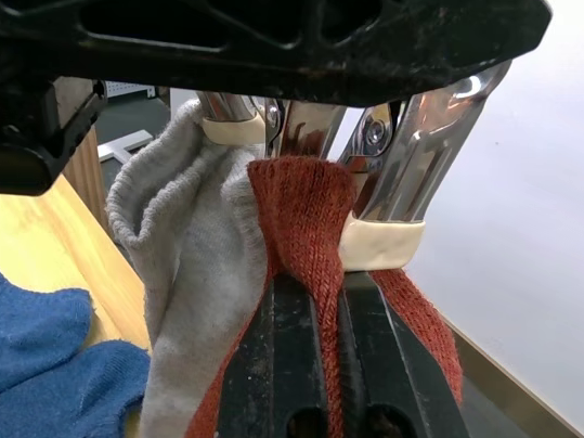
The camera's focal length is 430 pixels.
the spot at column 176, row 279 vs the spot at column 477, row 93, which is further away Answer: The spot at column 176, row 279.
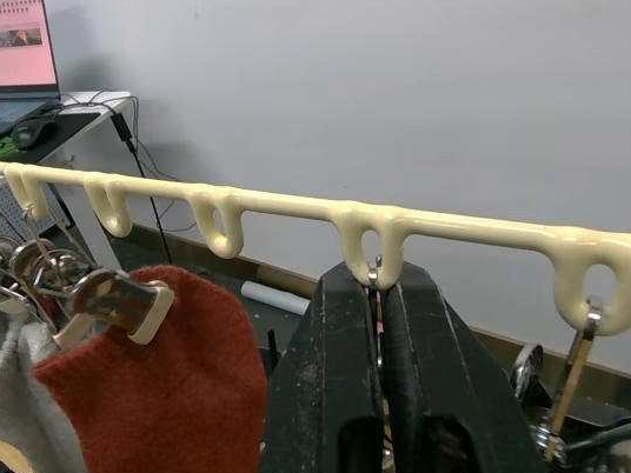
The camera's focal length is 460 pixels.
the spot at column 34, row 34 vs the spot at column 180, row 186, which is further away Answer: The spot at column 34, row 34.
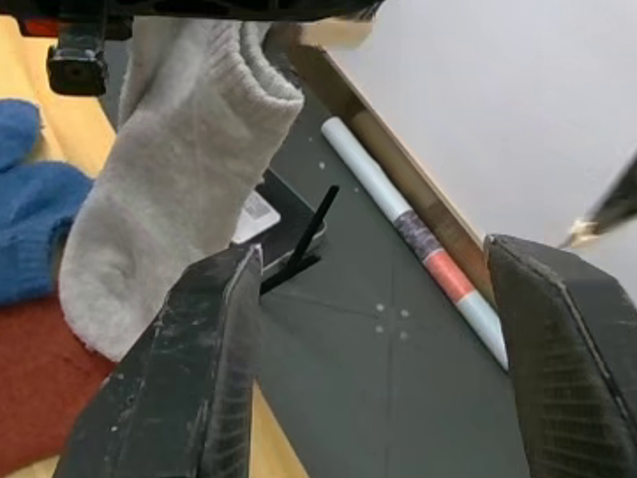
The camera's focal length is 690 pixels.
the light grey sock at column 177, row 164 vs the spot at column 623, row 321, which is further away Answer: The light grey sock at column 177, row 164.
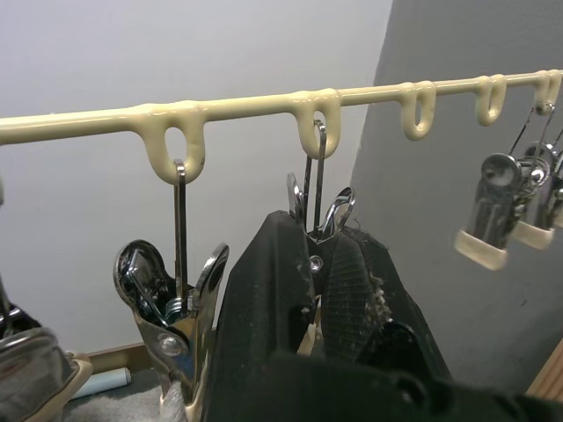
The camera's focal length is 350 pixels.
the spot at column 223, row 111 vs the spot at column 379, row 381, which is further away Answer: The spot at column 223, row 111.
